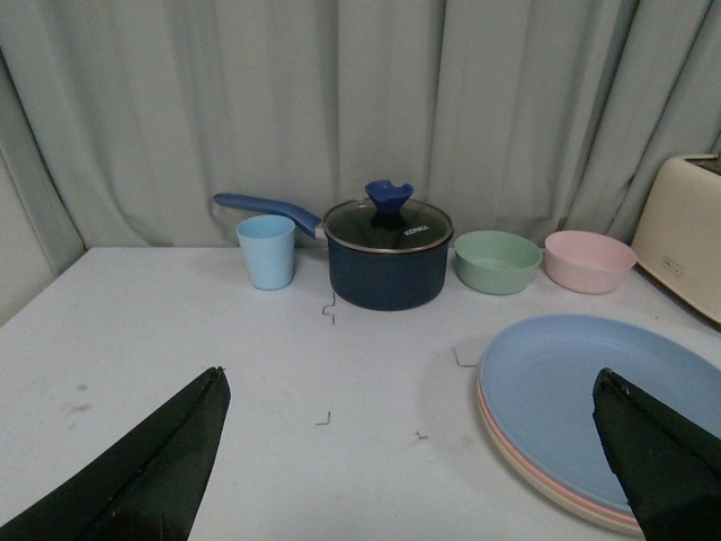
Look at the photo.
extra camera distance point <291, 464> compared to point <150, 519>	304 mm
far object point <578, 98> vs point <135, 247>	point <135, 247>
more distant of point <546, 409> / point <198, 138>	point <198, 138>
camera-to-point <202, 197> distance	645 mm
